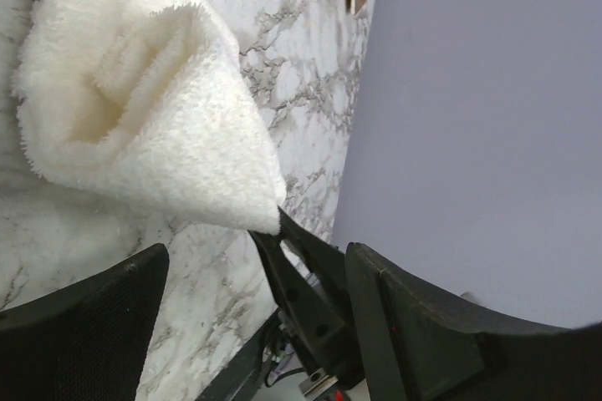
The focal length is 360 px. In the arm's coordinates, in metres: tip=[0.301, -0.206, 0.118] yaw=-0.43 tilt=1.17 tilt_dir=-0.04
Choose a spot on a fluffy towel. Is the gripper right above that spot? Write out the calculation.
Fluffy towel: at (145, 131)
Where the gripper would land: (69, 197)
Error right in the image ≈ -0.010 m (measured parallel to the ground, though from here the point appears right of the landing spot)
Error up in the image ≈ 0.047 m
Image right, in the arm's axes = (cos(yaw), sin(yaw)) = (cos(-0.43), sin(-0.43)) = (0.909, -0.417)
Image up, in the arm's axes = (-sin(yaw), cos(yaw)) = (0.417, 0.909)
Move = error right × image right + error up × image up = -0.010 × (0.909, -0.417) + 0.047 × (0.417, 0.909) = (0.011, 0.047) m
New position = tip + move = (0.301, -0.206) + (0.011, 0.047) = (0.312, -0.159) m
Length of the move = √(0.011² + 0.047²) = 0.048 m
Lined up (within 0.02 m)? 0.048 ≥ 0.02, so no
